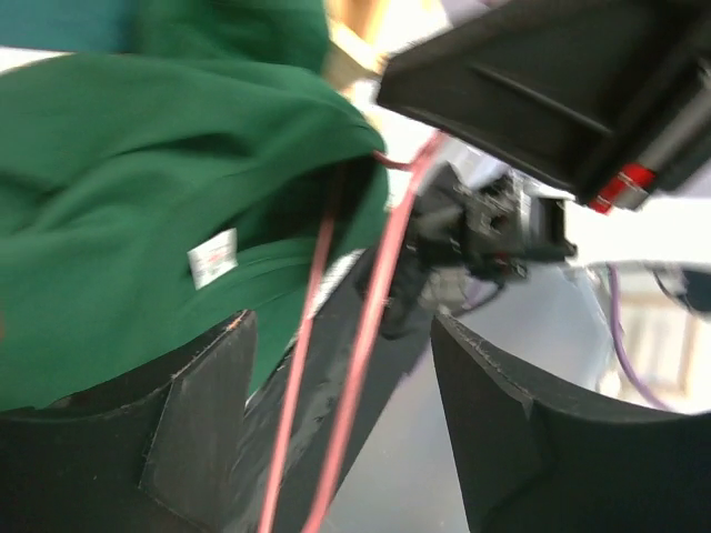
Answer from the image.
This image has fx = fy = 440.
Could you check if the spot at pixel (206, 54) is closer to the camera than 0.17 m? No.
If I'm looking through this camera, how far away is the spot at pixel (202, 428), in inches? 3.8 in.
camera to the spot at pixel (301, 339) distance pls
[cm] 35.5 cm.
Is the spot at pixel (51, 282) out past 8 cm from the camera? Yes.
